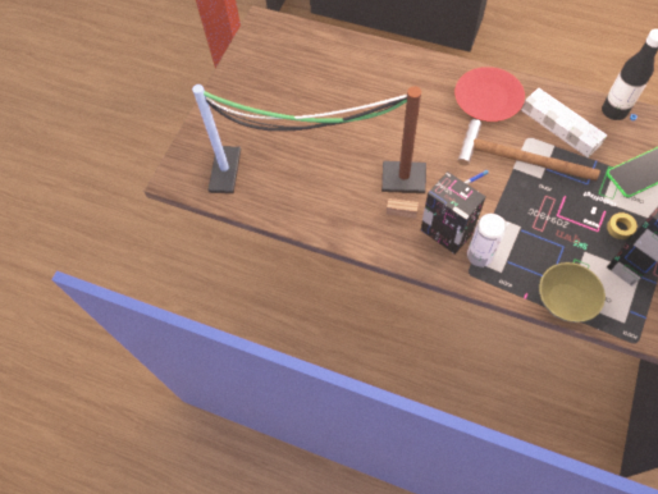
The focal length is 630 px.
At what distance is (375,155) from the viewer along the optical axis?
56.42 inches

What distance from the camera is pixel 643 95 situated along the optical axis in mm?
2619

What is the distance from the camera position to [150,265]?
7.738 ft

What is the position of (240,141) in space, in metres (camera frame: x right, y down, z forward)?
(-0.207, -0.245, 1.466)

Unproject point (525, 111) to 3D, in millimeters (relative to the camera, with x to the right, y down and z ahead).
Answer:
(453, -312, 1464)

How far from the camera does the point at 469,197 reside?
1199 mm

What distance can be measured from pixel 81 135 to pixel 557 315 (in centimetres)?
214.7

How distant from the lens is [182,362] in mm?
1470

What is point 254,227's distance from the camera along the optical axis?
4.476ft

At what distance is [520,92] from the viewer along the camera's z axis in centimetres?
147.7

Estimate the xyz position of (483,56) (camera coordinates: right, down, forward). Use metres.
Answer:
(0.666, -0.823, 2.745)

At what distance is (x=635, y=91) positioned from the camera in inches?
53.57

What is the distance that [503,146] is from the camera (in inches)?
55.12
